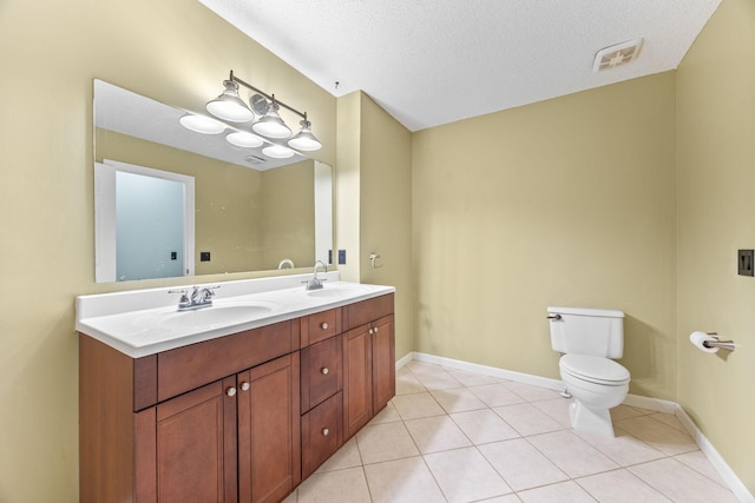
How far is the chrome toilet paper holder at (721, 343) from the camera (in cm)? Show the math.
Endpoints: (702, 341), (735, 346)
Physical span ≈ 15.9 cm
Span in pixels = √((735 - 702)² + (346 - 341)²) = 33 px
Focal length ≈ 290 px
Distance from the camera = focal length · physical span / span in pixels = 290 · 15.9 / 33 = 139.7 cm
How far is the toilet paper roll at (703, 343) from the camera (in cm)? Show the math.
Endpoints: (688, 338), (718, 348)
Physical span ≈ 15.4 cm
Span in pixels = √((718 - 688)² + (348 - 338)²) = 32 px
Distance from the camera = focal length · physical span / span in pixels = 290 · 15.4 / 32 = 139.6 cm
